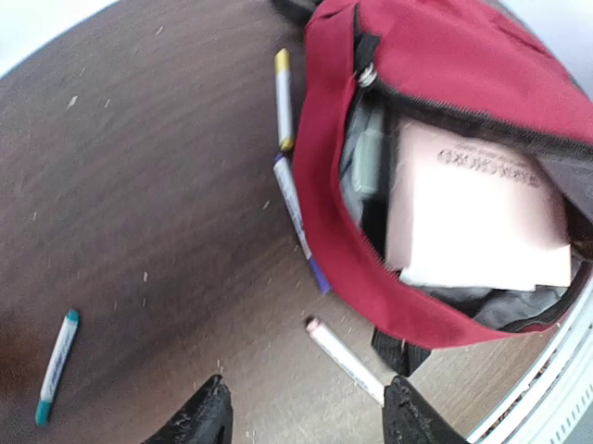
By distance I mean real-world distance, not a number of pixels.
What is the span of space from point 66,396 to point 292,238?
260mm

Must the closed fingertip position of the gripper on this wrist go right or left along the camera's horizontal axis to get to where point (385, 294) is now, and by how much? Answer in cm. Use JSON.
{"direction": "right", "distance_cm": 5.3}

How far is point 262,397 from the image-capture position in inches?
8.76

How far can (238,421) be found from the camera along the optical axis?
0.215 m

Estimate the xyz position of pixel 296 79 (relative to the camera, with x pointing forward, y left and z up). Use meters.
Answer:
(0.301, 0.008, 0.160)

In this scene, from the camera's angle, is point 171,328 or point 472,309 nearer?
point 472,309

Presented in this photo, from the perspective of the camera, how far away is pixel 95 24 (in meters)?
0.309

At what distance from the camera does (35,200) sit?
24.1 cm

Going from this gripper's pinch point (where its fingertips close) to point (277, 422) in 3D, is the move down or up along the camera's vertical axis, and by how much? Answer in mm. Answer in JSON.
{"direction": "down", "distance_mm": 101}

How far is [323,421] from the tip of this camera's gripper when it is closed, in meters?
0.165

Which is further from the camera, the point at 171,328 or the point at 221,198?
the point at 221,198

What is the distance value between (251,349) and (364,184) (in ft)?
0.499

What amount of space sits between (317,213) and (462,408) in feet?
0.738

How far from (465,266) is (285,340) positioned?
145mm

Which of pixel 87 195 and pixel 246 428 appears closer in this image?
pixel 246 428

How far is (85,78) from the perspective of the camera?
0.283m

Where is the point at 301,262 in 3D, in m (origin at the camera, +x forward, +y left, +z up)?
(0.253, 0.002, -0.025)

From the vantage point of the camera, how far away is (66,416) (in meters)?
0.194

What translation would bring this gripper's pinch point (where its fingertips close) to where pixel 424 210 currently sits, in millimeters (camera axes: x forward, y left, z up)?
(98, -76, 66)

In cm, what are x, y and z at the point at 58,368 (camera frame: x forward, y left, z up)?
(20.0, 21.9, -12.3)

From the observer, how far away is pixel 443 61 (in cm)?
16.8

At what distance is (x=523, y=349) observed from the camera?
0.823 feet

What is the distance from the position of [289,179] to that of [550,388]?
36.1 centimetres

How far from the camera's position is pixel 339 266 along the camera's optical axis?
0.218m

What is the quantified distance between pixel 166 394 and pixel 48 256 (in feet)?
0.566
